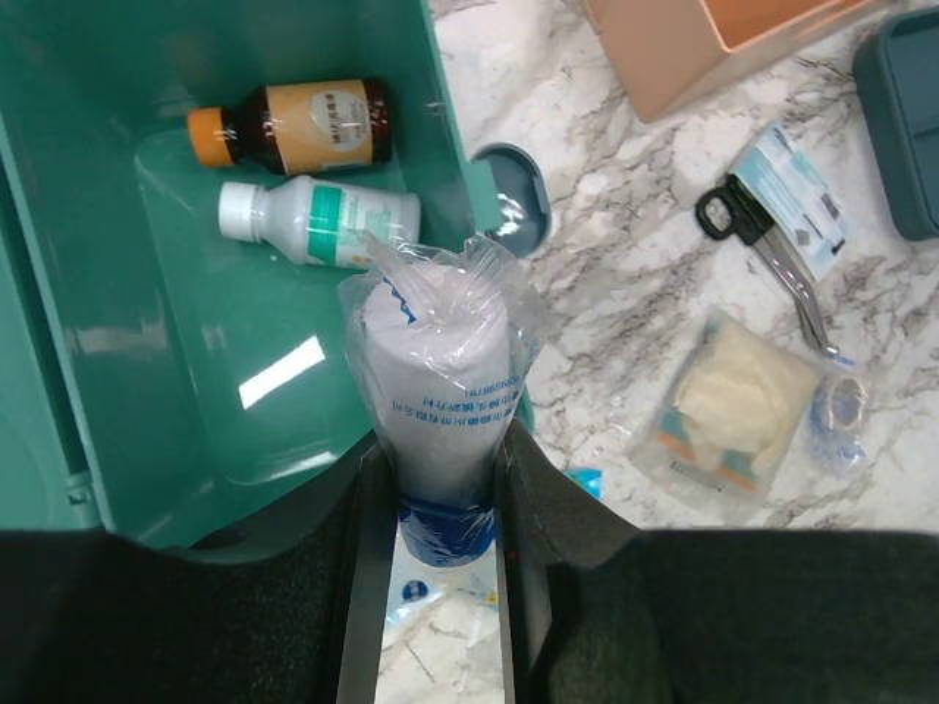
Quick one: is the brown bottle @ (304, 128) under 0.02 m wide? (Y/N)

N

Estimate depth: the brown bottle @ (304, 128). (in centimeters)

28.5 cm.

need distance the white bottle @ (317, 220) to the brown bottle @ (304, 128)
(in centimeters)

Best guess: 4.7 cm.

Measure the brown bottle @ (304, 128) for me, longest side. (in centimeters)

It's about 9.7 cm long.

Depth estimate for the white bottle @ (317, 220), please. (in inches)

Estimated at 11.2 in.

